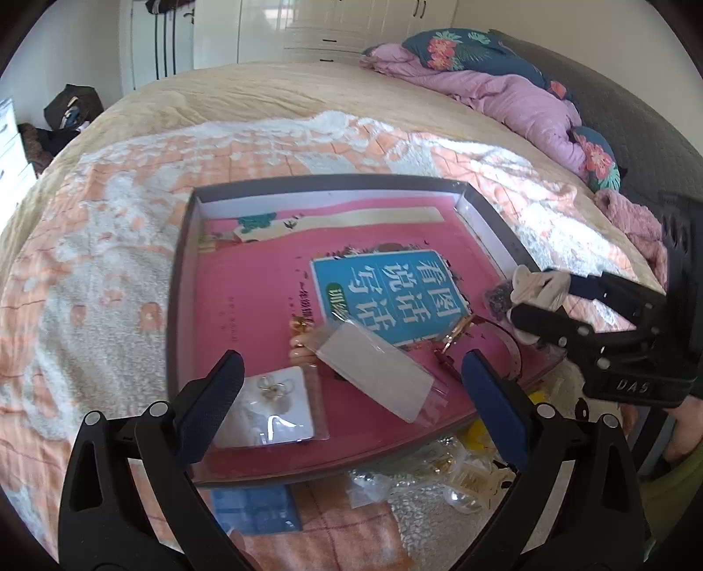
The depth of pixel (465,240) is 11.0 in.
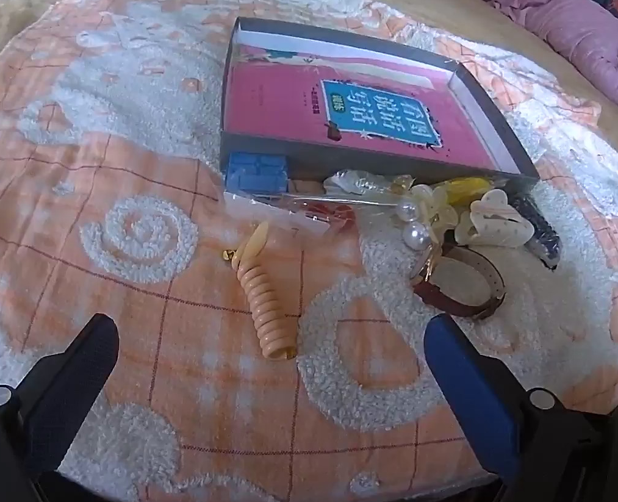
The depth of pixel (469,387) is 3.4 in.
